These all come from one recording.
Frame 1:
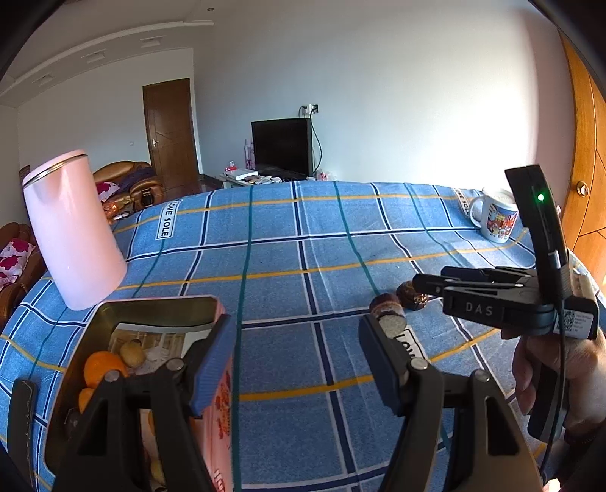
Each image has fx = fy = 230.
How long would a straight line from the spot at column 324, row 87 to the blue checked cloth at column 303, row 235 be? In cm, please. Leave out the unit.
154
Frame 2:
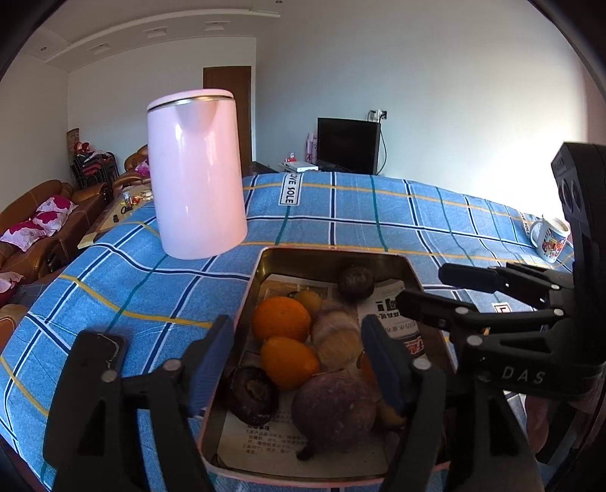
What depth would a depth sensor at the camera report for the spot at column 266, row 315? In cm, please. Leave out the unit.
17
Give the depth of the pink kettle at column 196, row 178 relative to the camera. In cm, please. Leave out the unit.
25
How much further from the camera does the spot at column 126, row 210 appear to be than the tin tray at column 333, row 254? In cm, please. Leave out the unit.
108
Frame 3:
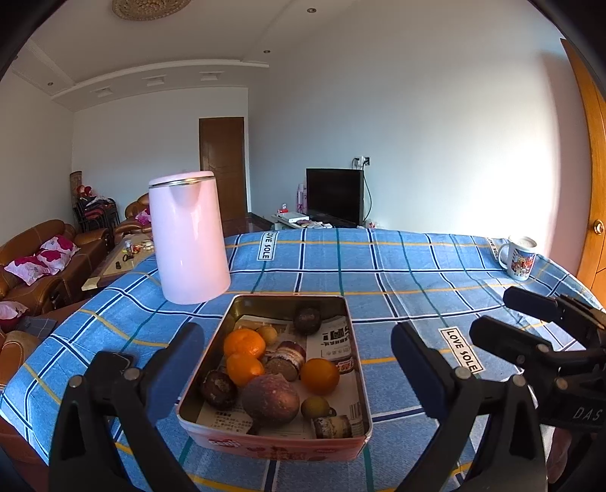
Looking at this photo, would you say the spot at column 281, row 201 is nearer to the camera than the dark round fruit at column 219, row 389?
No.
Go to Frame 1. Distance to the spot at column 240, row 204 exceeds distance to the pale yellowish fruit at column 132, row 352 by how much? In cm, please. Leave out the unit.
23
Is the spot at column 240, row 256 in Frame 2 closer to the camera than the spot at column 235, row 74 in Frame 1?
Yes.
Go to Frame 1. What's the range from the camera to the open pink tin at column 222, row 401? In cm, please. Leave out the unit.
14
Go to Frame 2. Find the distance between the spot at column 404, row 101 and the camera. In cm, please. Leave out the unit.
123
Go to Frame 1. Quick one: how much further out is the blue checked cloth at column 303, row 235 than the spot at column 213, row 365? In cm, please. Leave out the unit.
28
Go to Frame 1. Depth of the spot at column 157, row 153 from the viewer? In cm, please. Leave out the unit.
325
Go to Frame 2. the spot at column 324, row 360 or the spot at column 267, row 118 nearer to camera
spot at column 324, row 360
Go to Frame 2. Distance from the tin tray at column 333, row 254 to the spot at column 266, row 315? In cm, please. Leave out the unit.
10
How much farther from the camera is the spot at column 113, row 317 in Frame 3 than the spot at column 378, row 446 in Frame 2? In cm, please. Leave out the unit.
17
